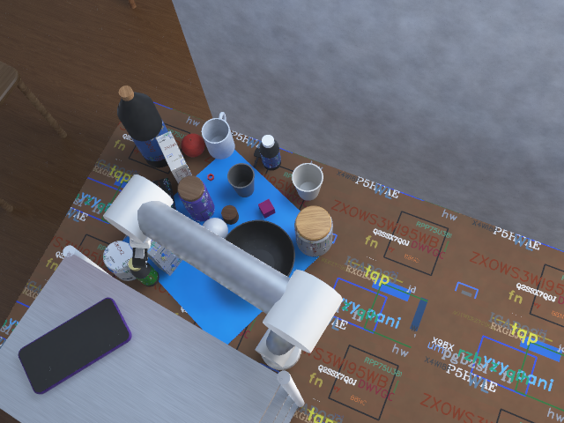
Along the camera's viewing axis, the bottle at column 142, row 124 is 1.42 m out.
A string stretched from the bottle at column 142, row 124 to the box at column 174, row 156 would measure 0.10 m.
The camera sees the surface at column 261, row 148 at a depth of 1.53 m.
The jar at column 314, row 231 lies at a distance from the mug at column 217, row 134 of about 0.43 m.
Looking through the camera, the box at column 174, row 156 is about 1.45 m away.
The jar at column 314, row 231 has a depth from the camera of 1.40 m.
